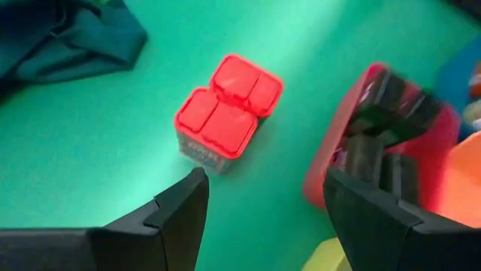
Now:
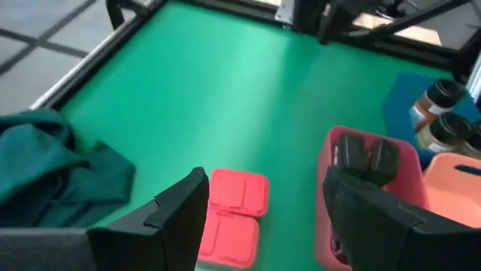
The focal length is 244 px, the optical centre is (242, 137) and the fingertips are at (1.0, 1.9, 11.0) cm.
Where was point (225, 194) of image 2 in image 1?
[233, 81]
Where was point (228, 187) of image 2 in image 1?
[238, 75]
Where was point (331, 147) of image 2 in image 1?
[364, 83]
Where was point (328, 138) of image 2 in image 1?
[366, 74]
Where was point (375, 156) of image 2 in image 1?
[409, 108]
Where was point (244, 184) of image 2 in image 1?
[256, 79]
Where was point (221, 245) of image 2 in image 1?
[211, 127]
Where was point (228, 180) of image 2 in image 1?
[240, 68]
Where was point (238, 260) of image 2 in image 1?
[224, 148]
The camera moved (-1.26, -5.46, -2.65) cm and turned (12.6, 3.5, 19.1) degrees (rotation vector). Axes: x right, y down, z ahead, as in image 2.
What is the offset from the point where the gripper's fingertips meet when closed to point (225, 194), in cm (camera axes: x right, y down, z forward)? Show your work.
Same point in image 1: (233, 81)
Lens distortion: small
Corrected for the turn = (233, 81) rotated by (-12.6, -3.5, -19.1) degrees = (210, 143)
Disparity in y = 143 - 194 = -51 px
Pixels from centre = 143 - 137 = 6 px
Depth = (focal length × move down - pixels from centre × move ahead) / disparity = (244 × (-5.46) - 6 × (-2.65)) / (-51) = (-1332.24 - (-15.9)) / (-51) = -1316.34 / (-51) = 25.8 cm
Right of the camera = (x - centre x) × depth / focal length = (225 - 242) × 25.8 / 244 = -1.8 cm
Down from the camera = (y - centre y) × depth / focal length = (194 - 137) × 25.8 / 244 = 6.0 cm
From the fingertips = (right, down, depth) - fingertips = (-1.8, 6.0, 25.8) - (1.0, 1.9, 11.0) = (-2.8, 4.1, 14.8) cm
Between the fingers? no
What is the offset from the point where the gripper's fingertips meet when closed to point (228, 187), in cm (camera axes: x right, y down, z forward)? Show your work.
Same point in image 1: (238, 75)
Lens distortion: small
Corrected for the turn = (238, 75) rotated by (-12.6, -3.5, -19.1) degrees = (213, 136)
Disparity in y = 136 - 187 = -51 px
Pixels from centre = 136 - 137 = -1 px
Depth = (focal length × move down - pixels from centre × move ahead) / disparity = (244 × (-5.46) - (-1) × (-2.65)) / (-51) = (-1332.24 - 2.65) / (-51) = -1334.89 / (-51) = 26.2 cm
Right of the camera = (x - centre x) × depth / focal length = (228 - 242) × 26.2 / 244 = -1.5 cm
Down from the camera = (y - centre y) × depth / focal length = (187 - 137) × 26.2 / 244 = 5.4 cm
From the fingertips = (right, down, depth) - fingertips = (-1.5, 5.4, 26.2) - (1.0, 1.9, 11.0) = (-2.5, 3.5, 15.2) cm
Between the fingers? no
